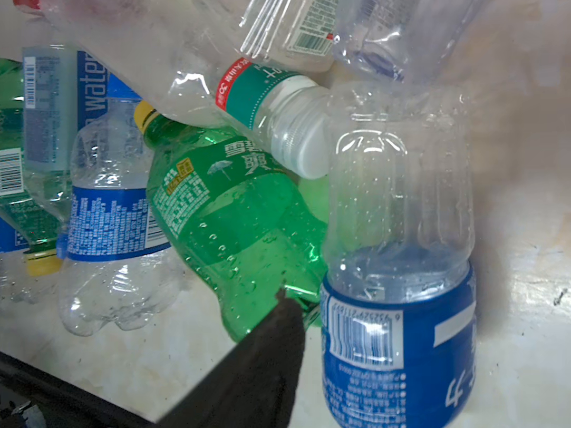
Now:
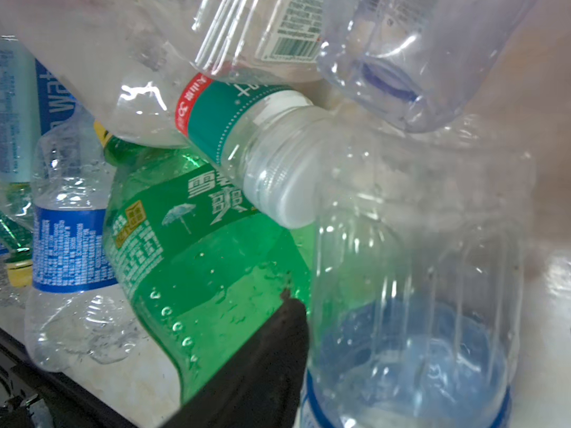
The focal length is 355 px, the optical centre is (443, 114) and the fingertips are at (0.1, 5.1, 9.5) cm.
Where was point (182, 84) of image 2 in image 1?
[223, 69]
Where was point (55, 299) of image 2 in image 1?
[89, 267]
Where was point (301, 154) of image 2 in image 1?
[314, 118]
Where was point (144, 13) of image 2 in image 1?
[196, 18]
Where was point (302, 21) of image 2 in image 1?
[317, 22]
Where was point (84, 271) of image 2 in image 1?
[115, 242]
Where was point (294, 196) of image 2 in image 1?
[310, 150]
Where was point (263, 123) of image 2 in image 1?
[286, 97]
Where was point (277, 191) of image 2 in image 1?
[297, 146]
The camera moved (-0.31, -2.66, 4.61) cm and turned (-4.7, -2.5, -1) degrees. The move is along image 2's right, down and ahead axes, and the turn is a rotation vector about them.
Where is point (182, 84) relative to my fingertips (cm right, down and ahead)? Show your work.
Same point in image 1: (223, 69)
Lens distortion: small
Corrected for the turn = (223, 69) rotated by (4.7, 2.5, 1) degrees = (242, 37)
Shift in x = 242 - 182 = 60 px
Pixels from centre = 242 - 443 = -201 px
Depth = (focal length · move right - pixels from centre · move ahead) / shift = (355 · (-0.31) - (-201) · 4.61) / 60 = (-110.05 - (-926.61)) / 60 = 816.56 / 60 = 13.6 cm
Right of the camera = (x - centre x) · depth / focal length = (182 - 443) · 13.6 / 355 = -10.0 cm
Down from the camera = (y - centre y) · depth / focal length = (84 - 114) · 13.6 / 355 = -1.1 cm
From the fingertips = (right, down, depth) - fingertips = (-10.0, -1.1, 13.6) - (0.1, 5.1, 9.5) = (-10.1, -6.2, 4.1) cm
Between the fingers? no
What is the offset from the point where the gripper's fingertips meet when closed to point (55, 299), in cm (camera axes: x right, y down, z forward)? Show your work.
Same point in image 1: (89, 267)
Lens distortion: small
Corrected for the turn = (89, 267) rotated by (4.7, 2.5, 1) degrees = (126, 223)
Shift in y = 223 - 299 = -76 px
Pixels from centre = 223 - 114 = 109 px
Depth = (focal length · move down - pixels from centre · move ahead) / shift = (355 · (-2.66) - 109 · 4.61) / (-76) = (-944.3 - 502.49) / (-76) = -1446.79 / (-76) = 19.0 cm
Right of the camera ≈ -20.9 cm
Down from the camera ≈ 9.3 cm
From the fingertips = (right, down, depth) - fingertips = (-20.9, 9.3, 19.0) - (0.1, 5.1, 9.5) = (-21.0, 4.2, 9.5) cm
Between the fingers? no
